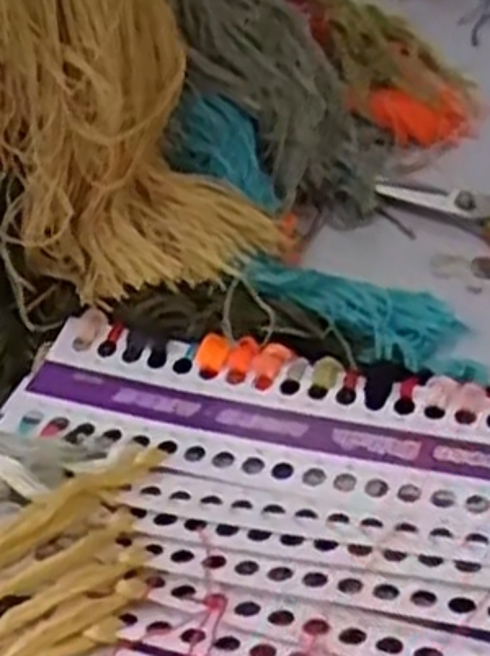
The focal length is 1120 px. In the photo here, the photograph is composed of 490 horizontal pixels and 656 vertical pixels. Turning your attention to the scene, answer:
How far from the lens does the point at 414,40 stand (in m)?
0.78

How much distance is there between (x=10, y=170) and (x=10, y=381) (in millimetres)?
108

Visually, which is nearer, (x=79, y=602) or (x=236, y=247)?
(x=79, y=602)

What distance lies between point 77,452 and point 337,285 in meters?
0.17

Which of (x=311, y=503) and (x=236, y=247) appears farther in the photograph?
(x=236, y=247)

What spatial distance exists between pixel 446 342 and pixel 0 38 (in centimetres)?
27.3

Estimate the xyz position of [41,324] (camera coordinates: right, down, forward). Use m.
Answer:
(-0.105, -0.002, 0.575)

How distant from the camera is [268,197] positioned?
60.9 cm

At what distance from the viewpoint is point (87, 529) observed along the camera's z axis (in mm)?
456

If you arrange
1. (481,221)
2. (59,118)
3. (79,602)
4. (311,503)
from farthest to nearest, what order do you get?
(481,221) → (59,118) → (311,503) → (79,602)

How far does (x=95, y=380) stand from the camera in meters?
0.55

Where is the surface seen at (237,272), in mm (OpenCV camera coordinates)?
(-4, -28, 571)

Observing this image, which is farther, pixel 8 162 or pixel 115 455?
pixel 8 162

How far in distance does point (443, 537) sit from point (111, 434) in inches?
6.21

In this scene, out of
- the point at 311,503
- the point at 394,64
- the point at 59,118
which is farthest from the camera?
the point at 394,64

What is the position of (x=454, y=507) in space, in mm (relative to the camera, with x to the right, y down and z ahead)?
(84, 73, 465)

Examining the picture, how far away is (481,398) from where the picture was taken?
0.53 m

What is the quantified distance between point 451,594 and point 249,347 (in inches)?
6.90

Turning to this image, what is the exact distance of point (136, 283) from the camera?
22.49 inches

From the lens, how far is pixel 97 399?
53.5 centimetres

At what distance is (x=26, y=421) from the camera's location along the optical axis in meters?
0.53

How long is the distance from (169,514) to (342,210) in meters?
0.27

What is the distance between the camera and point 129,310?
0.57 metres
